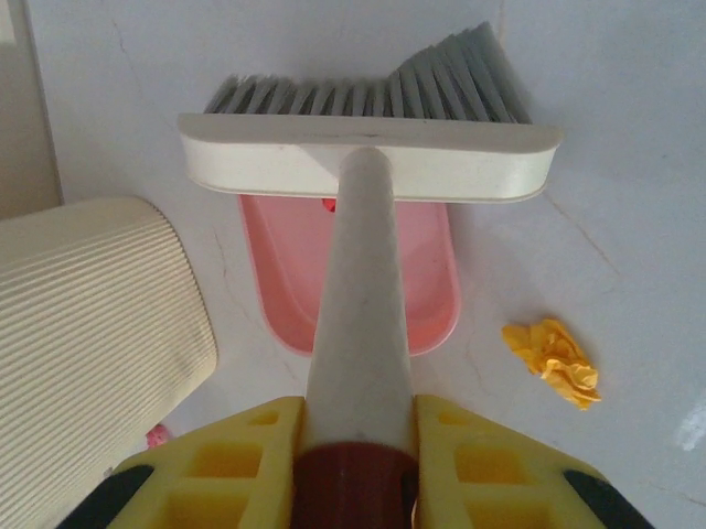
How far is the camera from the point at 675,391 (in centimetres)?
22.4

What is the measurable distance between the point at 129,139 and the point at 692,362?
0.420 meters

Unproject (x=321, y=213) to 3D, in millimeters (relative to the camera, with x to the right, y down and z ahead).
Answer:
(-20, -34, 290)

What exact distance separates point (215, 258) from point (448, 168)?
0.258 m

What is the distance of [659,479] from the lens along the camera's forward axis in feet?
0.812

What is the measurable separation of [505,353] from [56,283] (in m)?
0.298

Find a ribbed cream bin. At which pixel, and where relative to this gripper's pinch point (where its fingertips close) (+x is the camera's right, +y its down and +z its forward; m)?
[88,331], offset (-0.187, 0.014, 0.211)

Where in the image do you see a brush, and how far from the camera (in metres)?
(370, 154), 0.155 metres

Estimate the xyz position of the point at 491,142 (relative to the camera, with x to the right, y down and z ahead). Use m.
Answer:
(0.052, -0.045, 0.160)

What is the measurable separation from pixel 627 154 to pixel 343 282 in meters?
0.164

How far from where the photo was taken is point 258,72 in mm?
278

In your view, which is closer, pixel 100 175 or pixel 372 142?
pixel 372 142

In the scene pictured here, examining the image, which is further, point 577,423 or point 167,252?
point 167,252

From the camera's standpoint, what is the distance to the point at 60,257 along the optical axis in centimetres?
29.9

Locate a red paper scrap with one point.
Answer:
[329,204]

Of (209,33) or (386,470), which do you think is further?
(209,33)

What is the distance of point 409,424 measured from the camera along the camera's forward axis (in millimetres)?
81

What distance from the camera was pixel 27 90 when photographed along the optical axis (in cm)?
41.7

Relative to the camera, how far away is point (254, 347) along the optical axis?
0.391m

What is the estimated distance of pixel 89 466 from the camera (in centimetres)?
31.3
